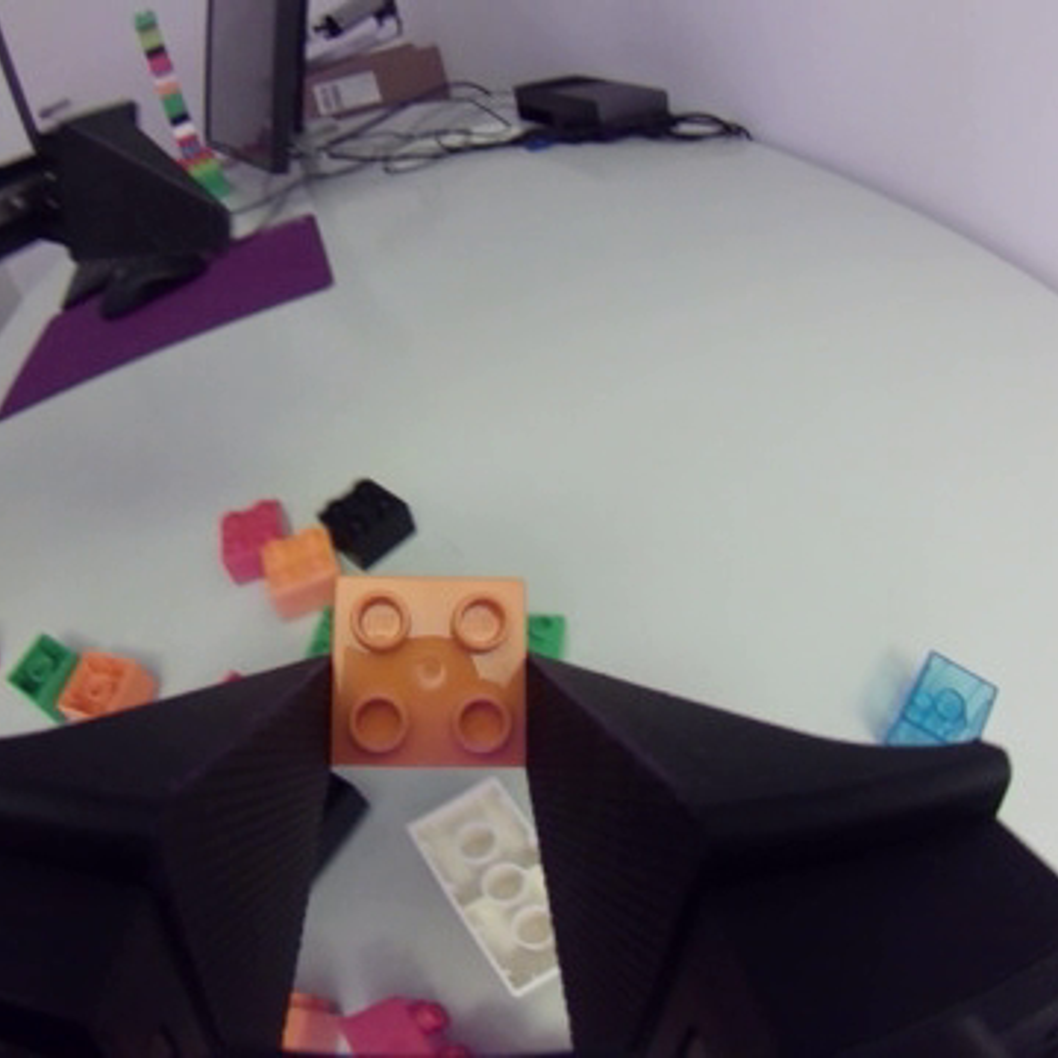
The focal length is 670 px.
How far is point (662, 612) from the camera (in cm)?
24.7
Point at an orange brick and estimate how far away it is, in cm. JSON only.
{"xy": [427, 630], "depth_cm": 10.7}
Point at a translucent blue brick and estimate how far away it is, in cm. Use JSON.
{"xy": [950, 695], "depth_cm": 16.7}
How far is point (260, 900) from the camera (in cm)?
6.2
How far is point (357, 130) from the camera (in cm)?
101.8
